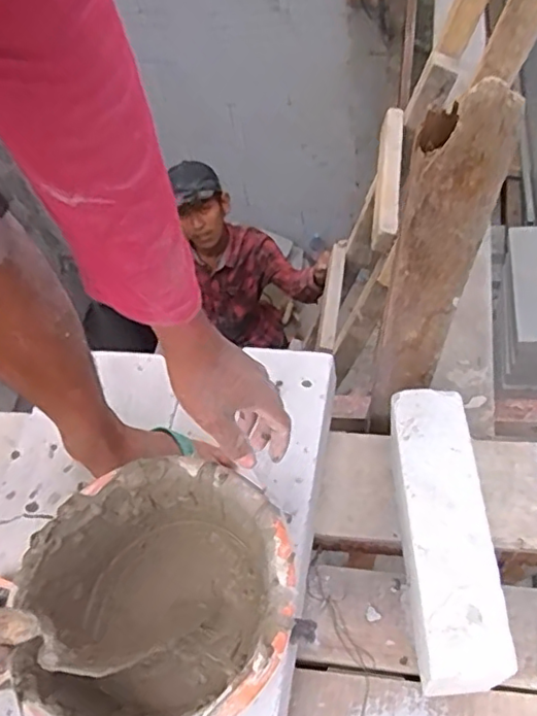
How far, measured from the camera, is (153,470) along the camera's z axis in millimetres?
610

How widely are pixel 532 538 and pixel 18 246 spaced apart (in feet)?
2.106

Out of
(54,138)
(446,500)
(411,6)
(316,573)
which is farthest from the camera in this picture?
(411,6)

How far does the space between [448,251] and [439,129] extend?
106 mm

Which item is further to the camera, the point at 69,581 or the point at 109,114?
the point at 69,581

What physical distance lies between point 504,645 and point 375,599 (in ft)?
0.808

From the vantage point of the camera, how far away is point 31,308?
52.0 centimetres

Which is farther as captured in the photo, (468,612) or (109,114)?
(468,612)

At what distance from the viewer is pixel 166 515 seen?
2.105ft

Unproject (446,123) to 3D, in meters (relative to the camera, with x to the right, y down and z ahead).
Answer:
(0.145, -0.187, 0.507)

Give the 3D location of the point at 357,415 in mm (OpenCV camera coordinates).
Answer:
(149, 98, 1016)

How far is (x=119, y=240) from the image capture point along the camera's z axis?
1.359ft

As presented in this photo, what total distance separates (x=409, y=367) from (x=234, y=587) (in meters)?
0.342

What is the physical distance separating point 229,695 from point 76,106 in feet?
1.423

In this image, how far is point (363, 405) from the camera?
102.0 centimetres

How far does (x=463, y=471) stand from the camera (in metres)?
0.595

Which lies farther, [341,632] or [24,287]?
[341,632]

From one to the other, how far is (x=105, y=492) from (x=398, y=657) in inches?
15.15

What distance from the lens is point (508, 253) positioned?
251.5 centimetres

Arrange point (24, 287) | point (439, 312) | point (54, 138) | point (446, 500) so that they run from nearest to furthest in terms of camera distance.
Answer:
1. point (54, 138)
2. point (24, 287)
3. point (446, 500)
4. point (439, 312)

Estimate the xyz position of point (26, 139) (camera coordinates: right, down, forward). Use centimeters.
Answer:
(-13.1, -11.7, 36.5)

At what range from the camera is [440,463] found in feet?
1.983

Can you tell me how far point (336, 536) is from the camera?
0.785 m
